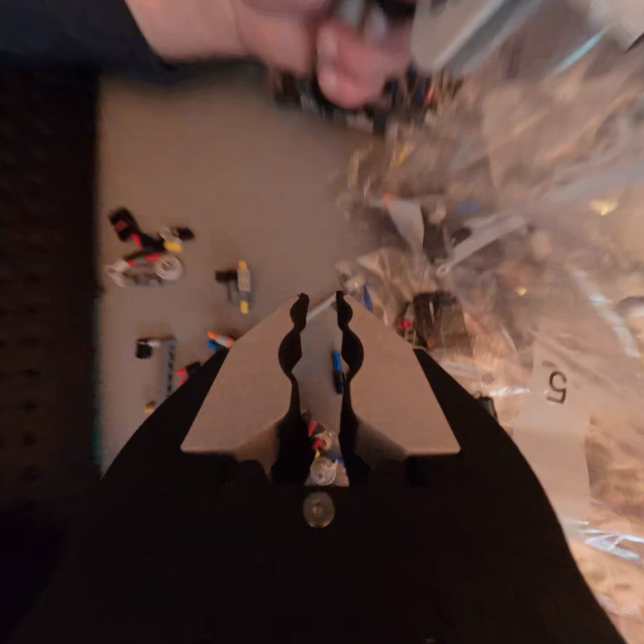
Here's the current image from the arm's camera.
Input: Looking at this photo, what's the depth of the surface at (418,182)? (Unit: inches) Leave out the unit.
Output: 8.8
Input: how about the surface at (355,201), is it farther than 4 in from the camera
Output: Yes
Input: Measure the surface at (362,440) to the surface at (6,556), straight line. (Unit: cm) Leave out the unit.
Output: 25.1
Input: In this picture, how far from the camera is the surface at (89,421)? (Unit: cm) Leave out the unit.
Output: 19.0
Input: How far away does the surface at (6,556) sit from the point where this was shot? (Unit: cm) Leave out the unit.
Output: 16.5
